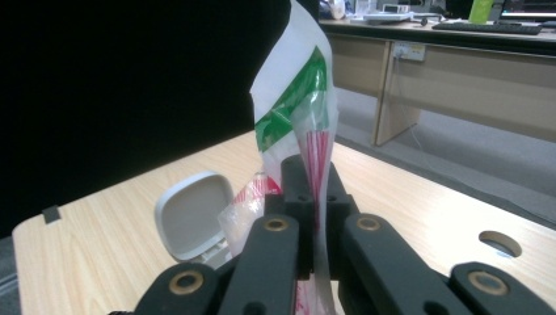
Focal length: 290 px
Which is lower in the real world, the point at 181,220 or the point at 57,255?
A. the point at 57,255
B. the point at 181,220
A
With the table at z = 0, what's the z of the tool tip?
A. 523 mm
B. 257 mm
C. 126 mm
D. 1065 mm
B
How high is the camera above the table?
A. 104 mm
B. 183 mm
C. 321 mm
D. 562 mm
C
